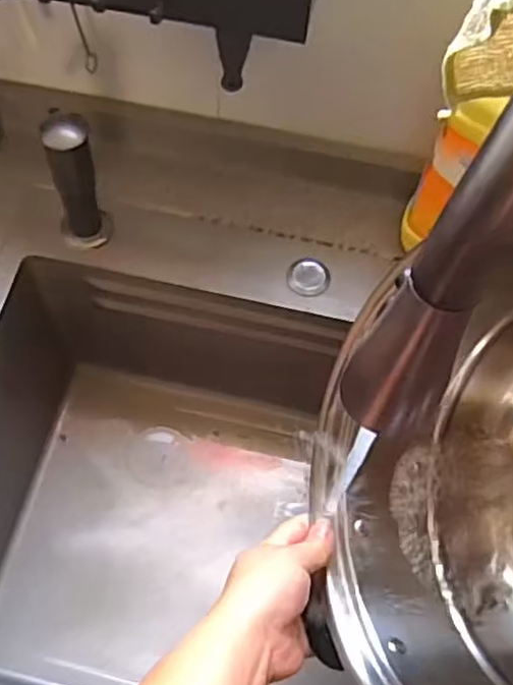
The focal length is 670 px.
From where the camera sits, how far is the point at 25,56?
623 millimetres

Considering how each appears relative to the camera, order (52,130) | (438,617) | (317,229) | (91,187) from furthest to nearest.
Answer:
1. (317,229)
2. (91,187)
3. (52,130)
4. (438,617)

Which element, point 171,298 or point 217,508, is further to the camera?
point 217,508

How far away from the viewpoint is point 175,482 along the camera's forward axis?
70.7 centimetres

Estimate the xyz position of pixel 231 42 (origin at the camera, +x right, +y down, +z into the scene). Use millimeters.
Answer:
(-20, -216, 511)

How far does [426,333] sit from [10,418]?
0.469m

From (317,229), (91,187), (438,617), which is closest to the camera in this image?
(438,617)

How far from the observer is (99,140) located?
642 mm

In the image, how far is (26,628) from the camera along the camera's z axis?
2.080 feet

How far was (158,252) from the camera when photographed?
0.620 metres

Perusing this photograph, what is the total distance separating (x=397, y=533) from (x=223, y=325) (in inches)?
9.74

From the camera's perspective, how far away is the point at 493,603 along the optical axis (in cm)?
48.2

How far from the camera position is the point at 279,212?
63.3cm

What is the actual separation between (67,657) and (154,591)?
104 millimetres

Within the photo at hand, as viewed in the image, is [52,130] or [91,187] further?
[91,187]

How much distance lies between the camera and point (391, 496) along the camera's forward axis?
491 mm

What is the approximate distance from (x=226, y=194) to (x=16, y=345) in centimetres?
23.9

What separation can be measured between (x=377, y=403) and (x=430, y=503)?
0.689 feet

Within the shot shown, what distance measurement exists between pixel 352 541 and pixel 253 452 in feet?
0.895

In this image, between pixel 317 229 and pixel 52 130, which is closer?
pixel 52 130

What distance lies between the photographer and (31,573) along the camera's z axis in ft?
2.151

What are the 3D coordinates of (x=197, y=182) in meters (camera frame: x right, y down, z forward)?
(-0.056, -0.148, 0.646)

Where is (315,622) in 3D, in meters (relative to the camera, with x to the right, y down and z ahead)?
(0.039, 0.191, 0.447)
